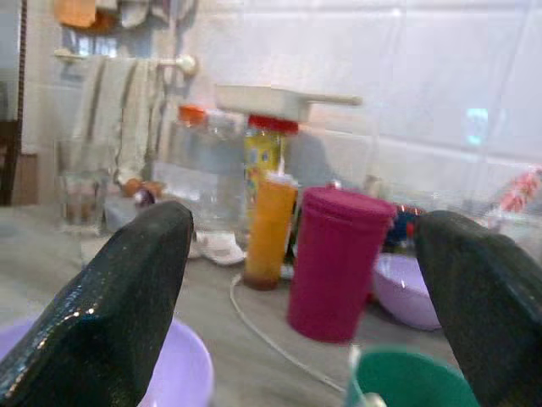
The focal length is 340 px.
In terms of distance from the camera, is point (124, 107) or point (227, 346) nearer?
point (227, 346)

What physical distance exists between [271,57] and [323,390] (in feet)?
2.304

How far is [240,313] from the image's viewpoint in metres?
0.407

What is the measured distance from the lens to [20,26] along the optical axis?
1089 mm

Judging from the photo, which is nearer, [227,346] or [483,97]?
[227,346]

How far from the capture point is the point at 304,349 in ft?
1.185

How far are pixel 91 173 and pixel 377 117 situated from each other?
539 millimetres

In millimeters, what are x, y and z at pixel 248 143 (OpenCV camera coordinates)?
(-47, -117, 729)

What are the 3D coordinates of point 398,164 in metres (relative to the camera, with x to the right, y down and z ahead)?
(0.245, -0.065, 0.656)

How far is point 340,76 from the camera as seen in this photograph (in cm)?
72.3

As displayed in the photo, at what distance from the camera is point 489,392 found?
70mm

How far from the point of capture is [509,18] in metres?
0.591

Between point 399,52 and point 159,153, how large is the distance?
0.617 metres

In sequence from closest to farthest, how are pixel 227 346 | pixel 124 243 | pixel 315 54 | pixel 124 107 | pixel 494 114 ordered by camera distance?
pixel 124 243
pixel 227 346
pixel 494 114
pixel 315 54
pixel 124 107

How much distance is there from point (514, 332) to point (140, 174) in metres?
0.946

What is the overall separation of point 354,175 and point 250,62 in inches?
14.75

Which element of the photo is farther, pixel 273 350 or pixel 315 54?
pixel 315 54

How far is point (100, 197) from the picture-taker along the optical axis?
0.589 metres

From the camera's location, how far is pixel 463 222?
0.083m

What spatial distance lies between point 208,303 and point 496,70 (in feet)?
2.029

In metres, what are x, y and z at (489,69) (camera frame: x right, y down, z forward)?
(0.389, -0.228, 0.604)

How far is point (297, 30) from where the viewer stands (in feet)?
2.513

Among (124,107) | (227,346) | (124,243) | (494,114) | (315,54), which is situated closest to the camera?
(124,243)
